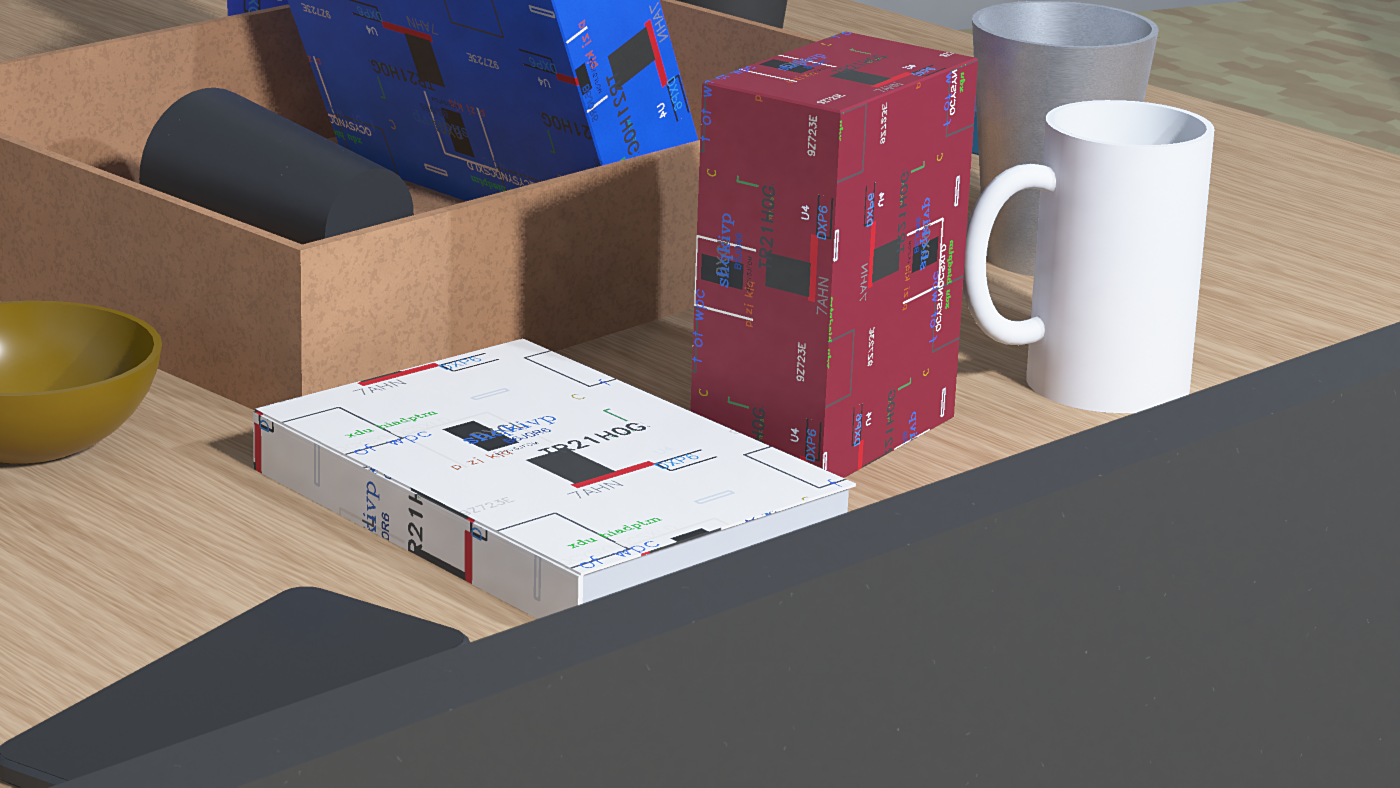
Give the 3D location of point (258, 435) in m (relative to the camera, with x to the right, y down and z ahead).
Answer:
(-0.168, 0.016, 1.238)

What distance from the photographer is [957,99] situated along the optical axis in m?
1.26

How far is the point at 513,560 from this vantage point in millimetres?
1132

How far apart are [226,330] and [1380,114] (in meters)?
3.31

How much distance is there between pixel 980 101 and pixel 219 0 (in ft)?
1.99

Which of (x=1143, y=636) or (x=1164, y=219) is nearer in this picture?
(x=1143, y=636)

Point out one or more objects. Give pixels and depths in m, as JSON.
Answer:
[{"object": "cup", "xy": [266, 170], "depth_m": 1.411}, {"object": "box", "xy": [833, 247], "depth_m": 1.209}]

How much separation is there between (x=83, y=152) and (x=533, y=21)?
0.25 metres

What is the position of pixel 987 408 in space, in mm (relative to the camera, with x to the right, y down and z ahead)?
(118, 6, 1335)

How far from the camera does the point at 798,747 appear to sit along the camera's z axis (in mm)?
660

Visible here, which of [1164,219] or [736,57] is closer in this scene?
[1164,219]

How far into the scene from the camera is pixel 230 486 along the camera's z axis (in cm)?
123.0

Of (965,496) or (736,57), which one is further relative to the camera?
(736,57)

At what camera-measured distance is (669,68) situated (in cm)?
147.6

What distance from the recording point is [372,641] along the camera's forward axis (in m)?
1.09

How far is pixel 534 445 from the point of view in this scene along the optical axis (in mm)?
1213

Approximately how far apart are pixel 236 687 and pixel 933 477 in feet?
1.07

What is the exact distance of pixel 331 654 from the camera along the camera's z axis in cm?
107.8
